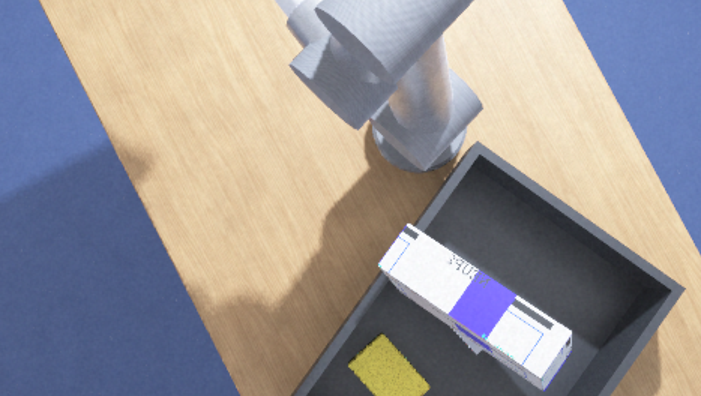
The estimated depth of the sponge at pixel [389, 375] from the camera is 124 centimetres.
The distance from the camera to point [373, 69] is 85 centimetres.
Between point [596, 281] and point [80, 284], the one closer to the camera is point [596, 281].
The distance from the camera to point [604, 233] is 116 centimetres.
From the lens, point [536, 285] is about 128 centimetres away.
